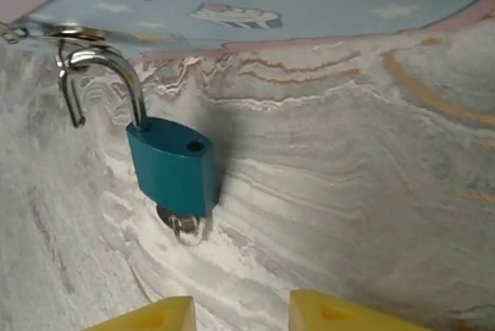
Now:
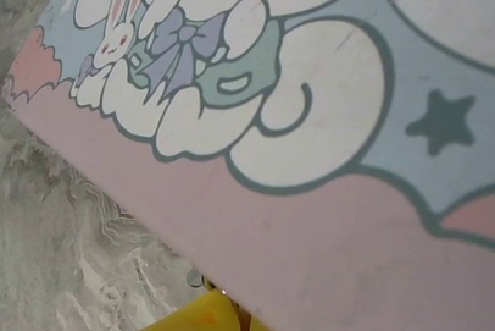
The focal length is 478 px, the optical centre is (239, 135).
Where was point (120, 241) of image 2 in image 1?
[128, 120]
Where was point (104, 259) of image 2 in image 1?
[122, 145]
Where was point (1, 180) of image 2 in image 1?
[30, 139]
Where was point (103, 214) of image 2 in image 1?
[109, 108]
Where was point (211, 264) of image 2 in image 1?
moved
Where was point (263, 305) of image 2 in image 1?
moved
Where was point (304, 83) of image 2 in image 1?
out of view
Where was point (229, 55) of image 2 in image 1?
out of view
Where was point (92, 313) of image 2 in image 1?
[128, 196]
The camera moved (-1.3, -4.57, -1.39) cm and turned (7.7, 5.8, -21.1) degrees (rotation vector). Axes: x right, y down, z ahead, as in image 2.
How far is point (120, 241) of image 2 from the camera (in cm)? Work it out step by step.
Same point in image 1: (128, 120)
Lens distortion: small
With the camera's turn undone = (128, 120) rotated by (-7.7, -5.8, 21.1) degrees = (78, 134)
Disparity in y = 134 - 241 = -107 px
Pixels from centre = 134 - 135 = -1 px
Depth = (focal length * move down - pixels from centre * move ahead) / disparity = (478 * (-4.57) - (-1) * (-1.39)) / (-107) = (-2184.46 - 1.39) / (-107) = -2185.85 / (-107) = 20.4 cm
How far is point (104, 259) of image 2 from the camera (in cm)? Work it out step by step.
Same point in image 1: (122, 145)
Lens distortion: small
With the camera's turn undone = (122, 145) rotated by (-7.7, -5.8, 21.1) degrees = (62, 156)
Disparity in y = 156 - 259 = -103 px
Pixels from centre = 156 - 135 = 21 px
Depth = (focal length * move down - pixels from centre * move ahead) / disparity = (478 * (-4.57) - 21 * (-1.39)) / (-103) = (-2184.46 - (-29.19)) / (-103) = -2155.27 / (-103) = 20.9 cm
